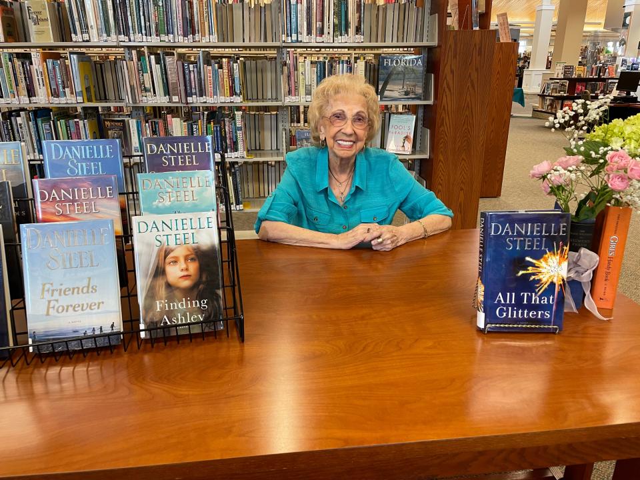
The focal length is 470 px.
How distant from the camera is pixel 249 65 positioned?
369 cm

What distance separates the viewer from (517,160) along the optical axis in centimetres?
710

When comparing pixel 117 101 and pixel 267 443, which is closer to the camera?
pixel 267 443

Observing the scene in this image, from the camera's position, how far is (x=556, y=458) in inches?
28.9

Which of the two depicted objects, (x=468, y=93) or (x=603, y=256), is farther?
(x=468, y=93)

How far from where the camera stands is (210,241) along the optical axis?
0.89m

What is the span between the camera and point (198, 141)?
118cm

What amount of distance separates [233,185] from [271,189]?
39cm

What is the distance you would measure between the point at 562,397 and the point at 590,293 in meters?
0.39

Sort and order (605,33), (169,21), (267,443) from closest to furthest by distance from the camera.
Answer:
(267,443) → (169,21) → (605,33)

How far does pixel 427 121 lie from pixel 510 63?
149 centimetres

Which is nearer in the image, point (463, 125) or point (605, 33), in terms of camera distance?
point (463, 125)

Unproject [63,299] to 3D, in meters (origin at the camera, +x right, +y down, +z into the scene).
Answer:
(-0.46, 0.11, 0.84)

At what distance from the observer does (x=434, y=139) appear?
3775 mm

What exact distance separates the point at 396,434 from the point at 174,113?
377 centimetres

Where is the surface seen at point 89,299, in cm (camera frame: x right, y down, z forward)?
(-42, 11, 86)

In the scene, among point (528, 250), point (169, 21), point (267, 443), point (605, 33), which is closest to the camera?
point (267, 443)

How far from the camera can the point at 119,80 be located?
3.63 meters

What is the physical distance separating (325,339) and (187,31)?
3.21 meters

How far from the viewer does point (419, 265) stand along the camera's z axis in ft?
4.38

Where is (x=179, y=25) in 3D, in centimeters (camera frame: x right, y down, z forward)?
(-103, -156, 344)

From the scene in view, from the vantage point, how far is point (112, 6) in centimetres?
332

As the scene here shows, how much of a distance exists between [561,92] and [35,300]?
12801mm
